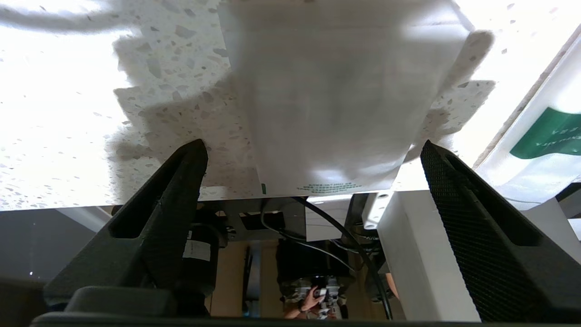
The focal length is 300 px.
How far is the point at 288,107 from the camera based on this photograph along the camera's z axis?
0.347ft

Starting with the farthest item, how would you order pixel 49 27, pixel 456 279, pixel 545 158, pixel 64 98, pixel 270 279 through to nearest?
pixel 270 279 → pixel 456 279 → pixel 545 158 → pixel 64 98 → pixel 49 27

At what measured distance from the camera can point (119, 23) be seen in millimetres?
79

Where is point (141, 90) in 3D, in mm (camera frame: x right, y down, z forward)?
(-50, -26, 99)

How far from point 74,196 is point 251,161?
4.15 inches

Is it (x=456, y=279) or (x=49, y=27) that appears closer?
(x=49, y=27)

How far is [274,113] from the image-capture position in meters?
0.108

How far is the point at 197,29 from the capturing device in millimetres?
82

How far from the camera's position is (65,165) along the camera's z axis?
136 mm

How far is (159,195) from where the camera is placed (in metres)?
0.093

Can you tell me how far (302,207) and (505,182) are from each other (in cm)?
22.4

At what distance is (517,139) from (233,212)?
29.5 cm

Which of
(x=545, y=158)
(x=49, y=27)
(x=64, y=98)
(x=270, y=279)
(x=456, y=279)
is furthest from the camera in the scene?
(x=270, y=279)

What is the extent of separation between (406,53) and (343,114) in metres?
0.029

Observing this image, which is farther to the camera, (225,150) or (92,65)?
(225,150)

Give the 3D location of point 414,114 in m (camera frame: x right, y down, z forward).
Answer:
(0.047, -0.020, 0.110)

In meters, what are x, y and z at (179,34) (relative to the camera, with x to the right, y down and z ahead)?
(-0.031, -0.037, 0.083)

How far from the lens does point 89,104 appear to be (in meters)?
0.104

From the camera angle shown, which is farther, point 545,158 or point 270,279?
point 270,279

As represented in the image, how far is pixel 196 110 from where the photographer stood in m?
0.108

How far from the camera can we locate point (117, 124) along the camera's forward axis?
0.113 m

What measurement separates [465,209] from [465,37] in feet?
0.172

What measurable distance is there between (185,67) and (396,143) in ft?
0.277
